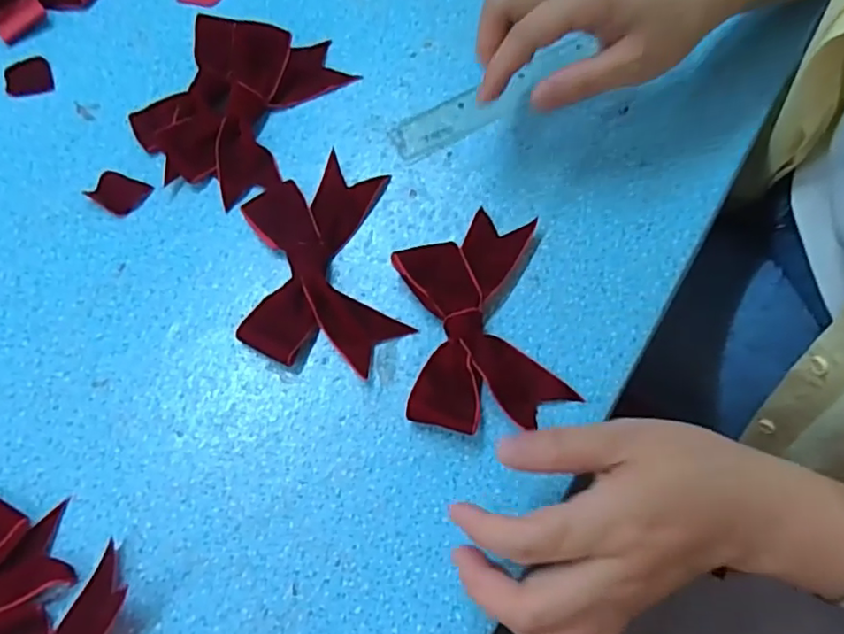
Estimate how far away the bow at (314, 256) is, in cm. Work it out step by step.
Edge pixels: (334, 150), (334, 346)
True size ≈ 12.0 cm
Apparent size = 346 - 150 = 196 px
Focal length ≈ 610 px
Distance = focal length × true size / apparent size = 610 × 12.0 / 196 = 37.3 cm
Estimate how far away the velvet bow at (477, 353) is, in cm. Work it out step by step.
Edge pixels: (479, 209), (477, 428)
True size ≈ 12.7 cm
Apparent size = √((479 - 477)² + (428 - 209)²) = 219 px
Distance = focal length × true size / apparent size = 610 × 12.7 / 219 = 35.4 cm
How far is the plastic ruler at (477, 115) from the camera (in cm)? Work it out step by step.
Edge pixels: (396, 149), (597, 45)
True size ≈ 15.8 cm
Apparent size = √((597 - 396)² + (149 - 45)²) = 226 px
Distance = focal length × true size / apparent size = 610 × 15.8 / 226 = 42.6 cm
